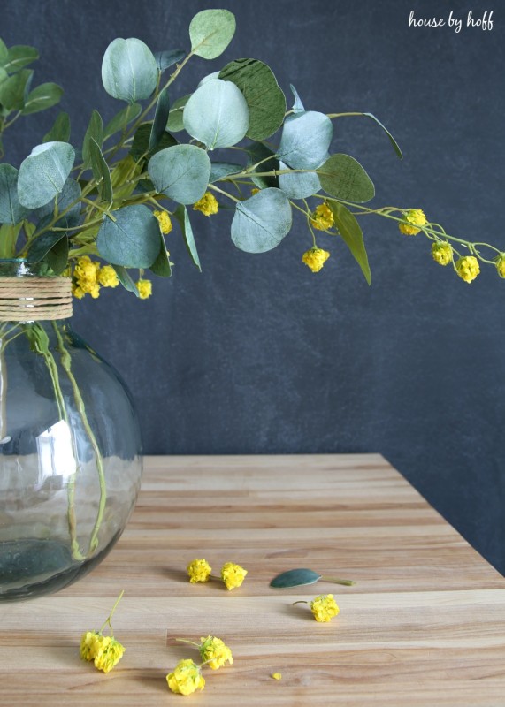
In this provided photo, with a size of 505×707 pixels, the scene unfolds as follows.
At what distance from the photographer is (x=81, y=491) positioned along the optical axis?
0.63 meters

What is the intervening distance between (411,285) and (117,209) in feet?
2.50

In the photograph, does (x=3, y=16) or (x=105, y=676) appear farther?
(x=3, y=16)

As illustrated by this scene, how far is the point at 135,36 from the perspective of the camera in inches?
44.6

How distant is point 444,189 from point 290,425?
505 millimetres

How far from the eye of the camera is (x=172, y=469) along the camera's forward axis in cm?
114

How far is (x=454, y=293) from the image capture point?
1239 millimetres

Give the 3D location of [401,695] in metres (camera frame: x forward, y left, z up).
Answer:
(0.54, -0.12, -0.27)

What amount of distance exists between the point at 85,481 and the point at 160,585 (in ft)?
0.56

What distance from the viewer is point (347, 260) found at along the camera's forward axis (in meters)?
1.22

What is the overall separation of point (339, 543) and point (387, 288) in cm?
54

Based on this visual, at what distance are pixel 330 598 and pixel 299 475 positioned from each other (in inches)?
18.2

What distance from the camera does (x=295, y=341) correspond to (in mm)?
1237

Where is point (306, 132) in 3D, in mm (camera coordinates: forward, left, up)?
(554, -44, 180)

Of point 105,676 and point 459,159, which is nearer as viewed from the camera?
point 105,676

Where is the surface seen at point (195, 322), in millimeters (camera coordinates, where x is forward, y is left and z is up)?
(1217, 101, 56)

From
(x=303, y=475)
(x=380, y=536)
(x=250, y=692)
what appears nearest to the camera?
(x=250, y=692)

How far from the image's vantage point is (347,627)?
2.11ft

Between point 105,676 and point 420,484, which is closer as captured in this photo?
point 105,676

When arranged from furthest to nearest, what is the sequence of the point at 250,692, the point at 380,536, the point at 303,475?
1. the point at 303,475
2. the point at 380,536
3. the point at 250,692

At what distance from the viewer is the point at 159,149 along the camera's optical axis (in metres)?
0.57

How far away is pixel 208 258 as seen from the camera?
3.93 ft

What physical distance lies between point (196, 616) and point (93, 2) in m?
0.98
